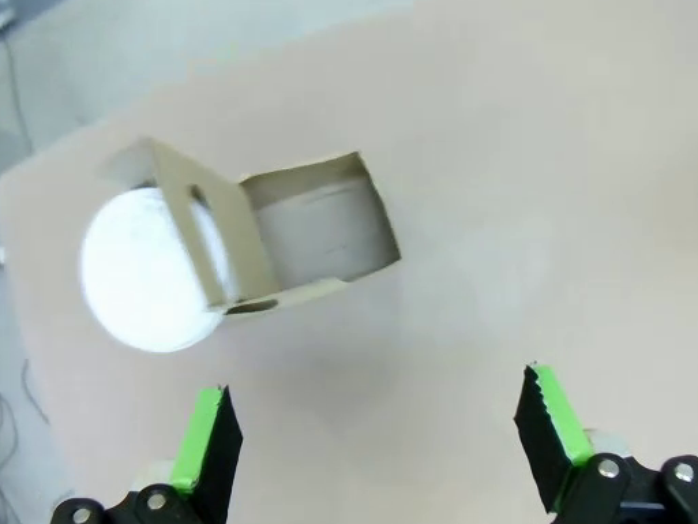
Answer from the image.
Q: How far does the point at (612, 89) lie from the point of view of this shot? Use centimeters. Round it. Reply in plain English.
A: 41 cm.
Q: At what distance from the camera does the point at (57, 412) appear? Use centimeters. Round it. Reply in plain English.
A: 44 cm, roughly.
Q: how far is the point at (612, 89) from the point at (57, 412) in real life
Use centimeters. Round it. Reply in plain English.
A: That's roughly 64 cm.
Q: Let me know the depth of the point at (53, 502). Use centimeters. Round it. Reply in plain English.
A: Estimated at 135 cm.
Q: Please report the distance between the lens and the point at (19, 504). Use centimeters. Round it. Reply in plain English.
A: It's roughly 136 cm from the lens.
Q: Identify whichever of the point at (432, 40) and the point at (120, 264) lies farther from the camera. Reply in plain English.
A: I think the point at (432, 40).
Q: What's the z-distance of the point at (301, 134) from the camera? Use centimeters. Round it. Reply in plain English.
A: About 43 cm.
